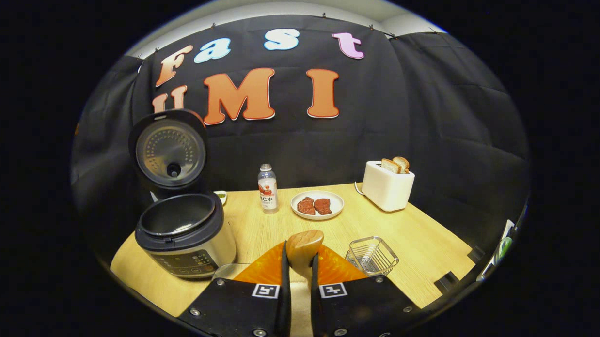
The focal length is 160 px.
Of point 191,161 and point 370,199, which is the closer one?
point 191,161

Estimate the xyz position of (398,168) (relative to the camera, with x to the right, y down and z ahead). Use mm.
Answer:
(354, -2, 474)

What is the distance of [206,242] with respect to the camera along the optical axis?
0.657 ft

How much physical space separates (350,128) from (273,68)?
1.776 feet

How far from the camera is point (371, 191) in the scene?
1.953 feet

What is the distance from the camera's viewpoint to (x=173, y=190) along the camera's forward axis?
0.318m

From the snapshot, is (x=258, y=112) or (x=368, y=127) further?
(x=368, y=127)

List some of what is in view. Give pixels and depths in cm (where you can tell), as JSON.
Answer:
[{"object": "light-brown wooden spoon", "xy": [303, 248], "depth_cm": 10.2}, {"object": "pale wooden desk", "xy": [422, 238]}, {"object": "clear bottle", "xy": [267, 188]}, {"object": "wire-mesh chopstick holder", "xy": [372, 255]}]

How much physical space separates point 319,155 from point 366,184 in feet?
0.960

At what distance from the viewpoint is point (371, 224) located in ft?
1.457

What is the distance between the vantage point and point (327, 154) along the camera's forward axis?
794mm

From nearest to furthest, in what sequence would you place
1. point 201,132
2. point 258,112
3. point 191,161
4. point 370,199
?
point 201,132, point 191,161, point 370,199, point 258,112

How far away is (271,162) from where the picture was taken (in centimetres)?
77.0

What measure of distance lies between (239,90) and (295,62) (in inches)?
13.03

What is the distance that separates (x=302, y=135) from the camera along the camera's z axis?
74.8 centimetres

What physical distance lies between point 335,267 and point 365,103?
87.4 centimetres

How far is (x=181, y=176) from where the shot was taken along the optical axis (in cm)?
33.1

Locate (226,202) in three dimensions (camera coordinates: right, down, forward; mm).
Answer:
(-335, 174, 628)
